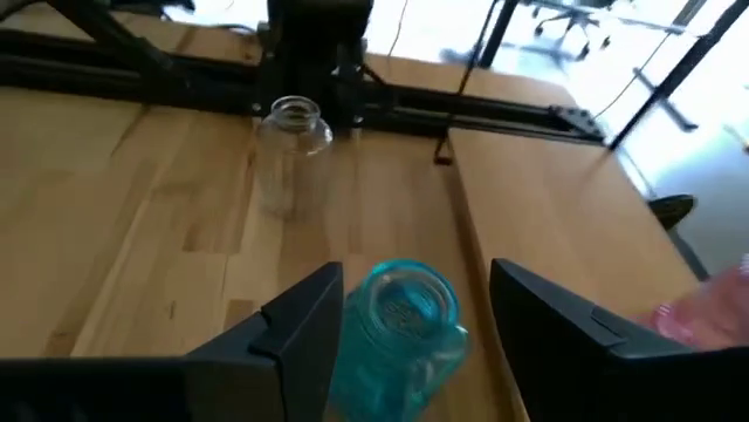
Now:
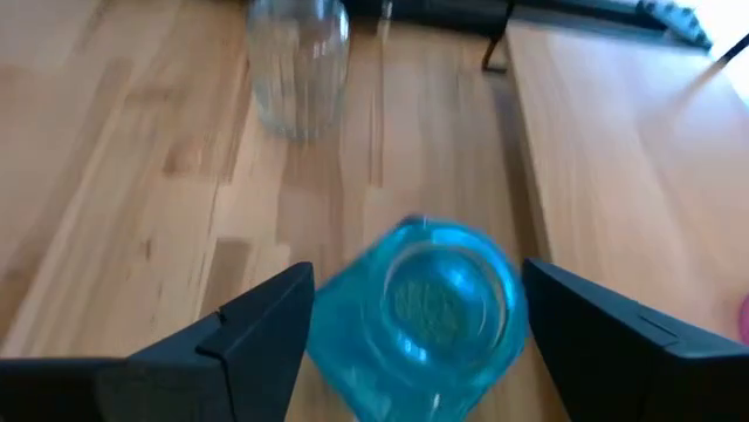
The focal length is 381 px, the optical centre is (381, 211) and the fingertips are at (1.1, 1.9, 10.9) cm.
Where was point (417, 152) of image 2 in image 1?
[387, 226]
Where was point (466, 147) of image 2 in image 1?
[424, 220]
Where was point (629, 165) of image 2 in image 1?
[547, 228]
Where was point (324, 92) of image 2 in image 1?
[314, 184]
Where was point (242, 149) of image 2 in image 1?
[247, 229]
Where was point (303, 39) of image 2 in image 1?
[300, 148]
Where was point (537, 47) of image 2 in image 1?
[473, 145]
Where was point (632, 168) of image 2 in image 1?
[550, 229]
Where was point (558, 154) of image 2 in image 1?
[493, 221]
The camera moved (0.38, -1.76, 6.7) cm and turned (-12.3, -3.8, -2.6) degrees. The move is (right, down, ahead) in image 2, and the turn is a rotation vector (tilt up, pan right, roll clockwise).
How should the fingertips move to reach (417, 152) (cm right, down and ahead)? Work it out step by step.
In image 1: (387, 226)
Lens distortion: small
Corrected for the turn = (387, 226) rotated by (12.3, 3.8, 2.6) degrees = (414, 144)
Parallax in y = 144 - 152 = -8 px, too small to triangulate
Estimated depth ~ 28.4 cm
Right of the camera = (x - centre x) * depth / focal length = (417 - 381) * 28.4 / 381 = 2.7 cm
Down from the camera = (y - centre y) * depth / focal length = (152 - 211) * 28.4 / 381 = -4.4 cm
Offset = (right, down, depth) - fingertips = (2.7, -4.4, 28.4) - (1.1, 1.9, 10.9) = (1.6, -6.3, 17.5) cm
Would closing now pinch that exact spot? no
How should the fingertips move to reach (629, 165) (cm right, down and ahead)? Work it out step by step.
In image 1: (547, 228)
Lens distortion: small
Corrected for the turn = (547, 228) rotated by (12.3, 3.8, 2.6) degrees = (581, 153)
Parallax in x = 581 - 629 = -48 px
Pixels from centre = 581 - 381 = 200 px
Depth = (focal length * move right - pixels from centre * move ahead) / parallax = (381 * 0.38 - 200 * 6.7) / (-48) = (144.78 - 1340) / (-48) = -1195.22 / (-48) = 24.9 cm
Right of the camera ~ 16.4 cm
Down from the camera ~ -3.0 cm
Offset = (right, down, depth) - fingertips = (16.4, -3.0, 24.9) - (1.1, 1.9, 10.9) = (15.3, -4.9, 14.0) cm
Would closing now pinch that exact spot? no
